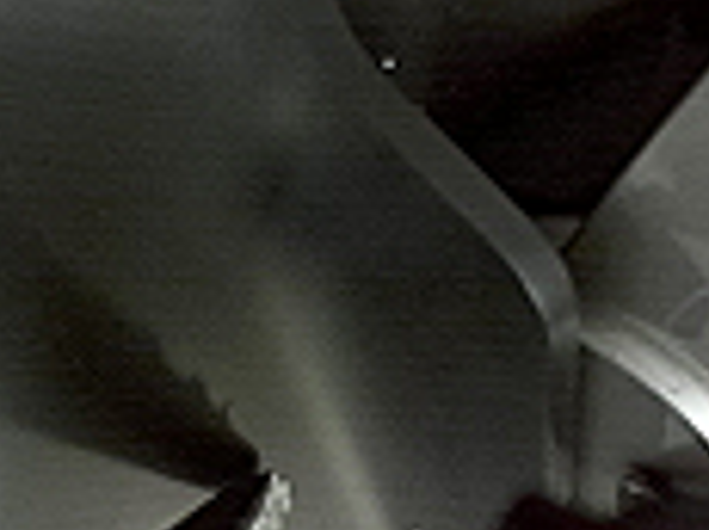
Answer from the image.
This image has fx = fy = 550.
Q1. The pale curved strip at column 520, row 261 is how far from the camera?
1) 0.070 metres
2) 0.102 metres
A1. 2

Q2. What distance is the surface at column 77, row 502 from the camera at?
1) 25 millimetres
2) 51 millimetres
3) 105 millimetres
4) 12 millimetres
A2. 3

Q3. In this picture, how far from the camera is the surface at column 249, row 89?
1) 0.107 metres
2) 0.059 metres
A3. 1

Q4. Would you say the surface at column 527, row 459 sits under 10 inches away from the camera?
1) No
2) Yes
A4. 2

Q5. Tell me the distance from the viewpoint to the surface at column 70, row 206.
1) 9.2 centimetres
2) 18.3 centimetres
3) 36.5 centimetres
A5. 1

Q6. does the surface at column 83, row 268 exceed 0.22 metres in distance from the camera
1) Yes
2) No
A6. 2

